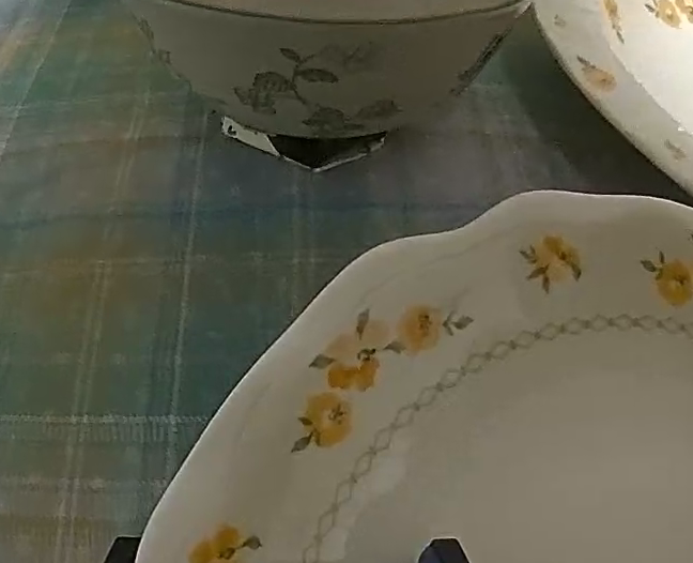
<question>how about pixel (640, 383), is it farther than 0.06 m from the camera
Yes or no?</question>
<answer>Yes.</answer>
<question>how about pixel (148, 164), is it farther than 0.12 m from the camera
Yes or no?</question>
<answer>Yes.</answer>
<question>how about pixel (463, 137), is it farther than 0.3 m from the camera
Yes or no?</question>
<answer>No.</answer>
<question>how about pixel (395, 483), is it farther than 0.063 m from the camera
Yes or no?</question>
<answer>Yes.</answer>
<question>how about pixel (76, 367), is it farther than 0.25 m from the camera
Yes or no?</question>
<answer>No.</answer>
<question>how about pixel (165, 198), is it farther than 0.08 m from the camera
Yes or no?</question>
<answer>Yes.</answer>
